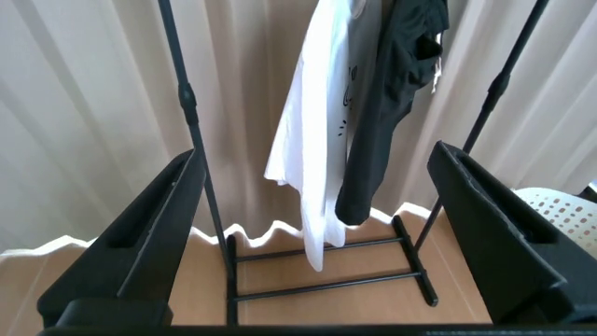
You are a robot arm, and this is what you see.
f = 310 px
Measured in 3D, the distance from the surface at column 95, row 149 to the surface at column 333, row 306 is 97.1 cm.
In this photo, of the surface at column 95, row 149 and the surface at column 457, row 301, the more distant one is the surface at column 457, row 301.
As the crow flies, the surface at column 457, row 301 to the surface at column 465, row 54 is 87.0 cm.
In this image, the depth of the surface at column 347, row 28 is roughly 52.7 cm.
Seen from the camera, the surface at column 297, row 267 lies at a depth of 124.6 cm.
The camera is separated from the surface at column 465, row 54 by 88.9 cm.
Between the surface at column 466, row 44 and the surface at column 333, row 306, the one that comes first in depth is the surface at column 466, row 44.
